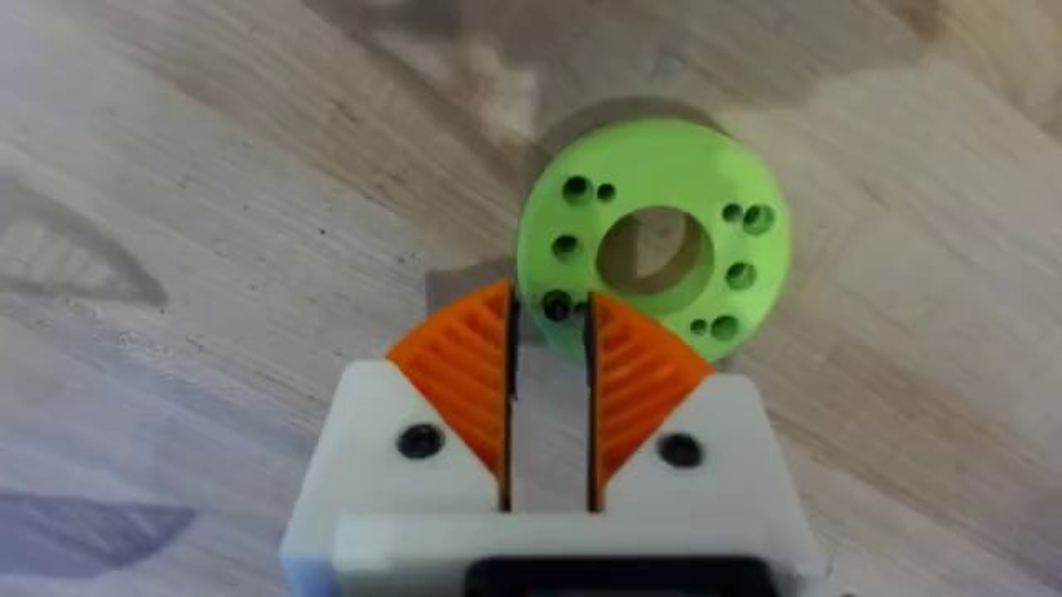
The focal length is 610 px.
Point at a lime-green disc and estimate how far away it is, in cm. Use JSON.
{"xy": [643, 165], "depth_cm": 18.6}
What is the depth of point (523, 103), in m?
0.199
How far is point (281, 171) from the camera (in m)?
0.204
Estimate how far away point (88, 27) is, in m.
0.189
